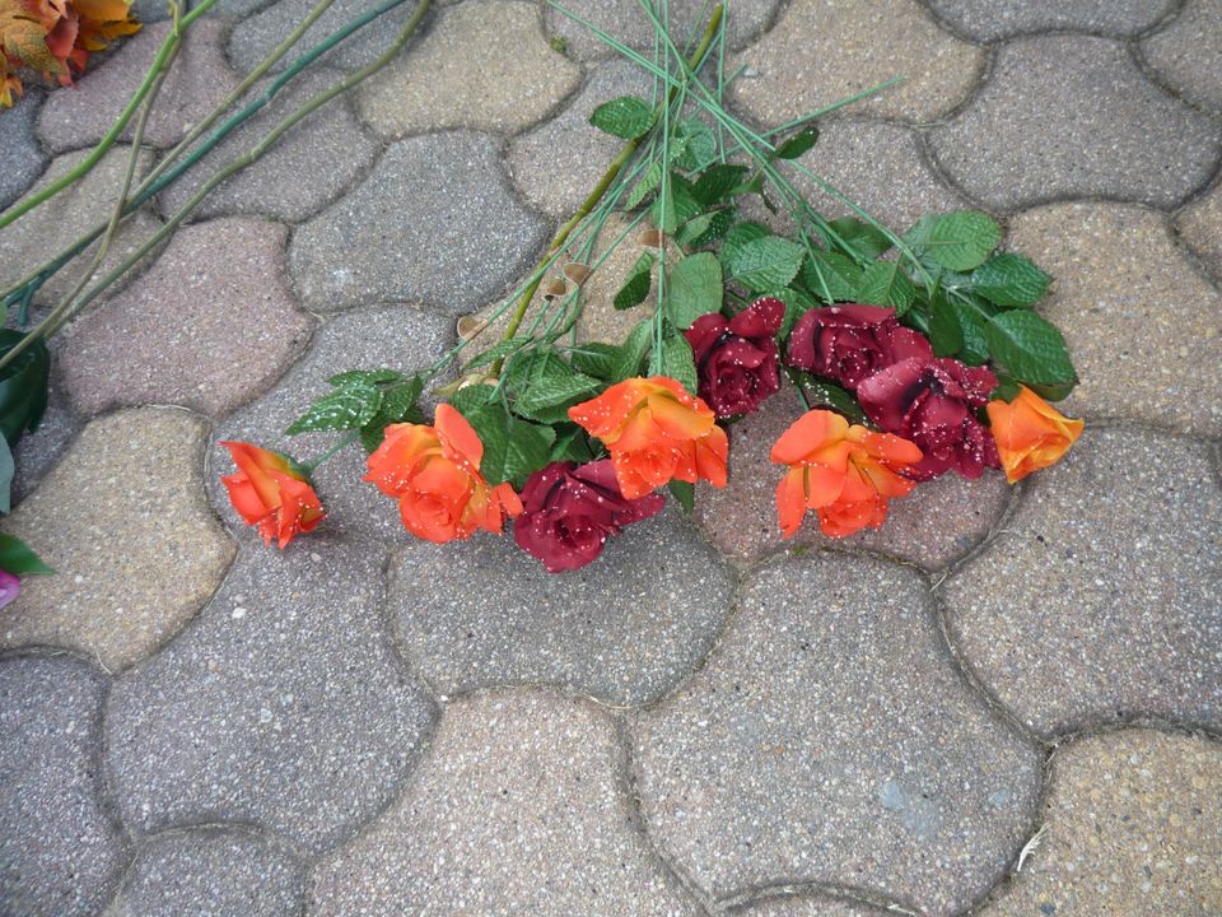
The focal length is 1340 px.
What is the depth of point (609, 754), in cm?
72.8
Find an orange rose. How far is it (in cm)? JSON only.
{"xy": [439, 479], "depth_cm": 64.0}
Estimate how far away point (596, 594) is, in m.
0.767
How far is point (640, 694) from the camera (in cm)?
74.1
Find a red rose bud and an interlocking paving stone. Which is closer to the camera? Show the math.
Red rose bud: at (575, 513), depth ≈ 66.8 cm
Interlocking paving stone: at (563, 613), depth ≈ 76.4 cm
Depths: 66.8 < 76.4
Closer: red rose bud
